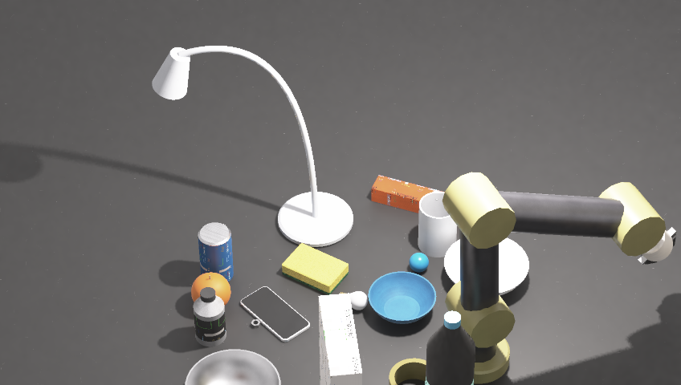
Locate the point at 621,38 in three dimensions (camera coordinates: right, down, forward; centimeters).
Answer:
(64.8, -35.4, 462.9)

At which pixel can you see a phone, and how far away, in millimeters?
[275,314], 3993 millimeters

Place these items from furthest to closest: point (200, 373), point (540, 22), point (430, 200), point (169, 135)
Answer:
point (540, 22), point (169, 135), point (430, 200), point (200, 373)

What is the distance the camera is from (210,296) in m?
3.872

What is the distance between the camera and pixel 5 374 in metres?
3.892

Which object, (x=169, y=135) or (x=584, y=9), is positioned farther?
(x=584, y=9)

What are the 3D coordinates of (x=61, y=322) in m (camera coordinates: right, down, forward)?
(-0.553, 0.259, 3.990)

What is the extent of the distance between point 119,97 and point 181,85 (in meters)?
0.558

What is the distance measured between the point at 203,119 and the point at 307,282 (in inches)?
22.26

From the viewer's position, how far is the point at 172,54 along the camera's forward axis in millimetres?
3926

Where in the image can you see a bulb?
[358,300]

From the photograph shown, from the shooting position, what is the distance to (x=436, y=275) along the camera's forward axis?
4.080 meters

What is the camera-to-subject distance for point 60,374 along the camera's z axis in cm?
389.1

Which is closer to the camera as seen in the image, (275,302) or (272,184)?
(275,302)

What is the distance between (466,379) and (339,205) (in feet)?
2.257

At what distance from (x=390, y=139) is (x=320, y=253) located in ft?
1.348

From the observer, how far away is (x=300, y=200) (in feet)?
13.836

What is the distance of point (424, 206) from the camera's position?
4.105 metres

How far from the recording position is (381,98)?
448.2 centimetres
